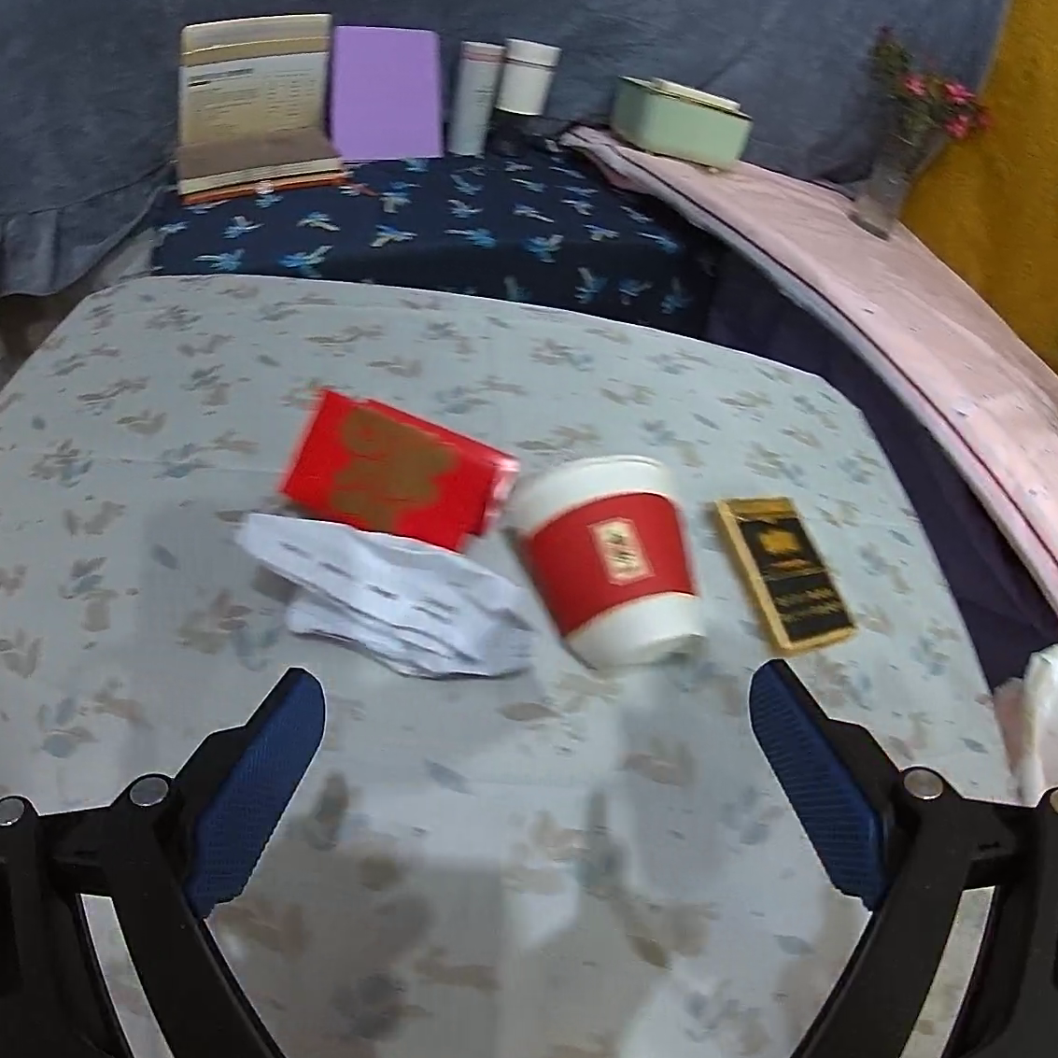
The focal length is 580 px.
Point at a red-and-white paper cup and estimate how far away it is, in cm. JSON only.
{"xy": [600, 525], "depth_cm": 23.9}
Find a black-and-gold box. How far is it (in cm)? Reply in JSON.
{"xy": [792, 588], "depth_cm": 27.5}
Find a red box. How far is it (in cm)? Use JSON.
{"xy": [372, 466], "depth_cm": 24.5}
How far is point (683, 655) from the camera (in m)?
0.25
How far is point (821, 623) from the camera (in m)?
0.26
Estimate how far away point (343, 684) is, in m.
0.21
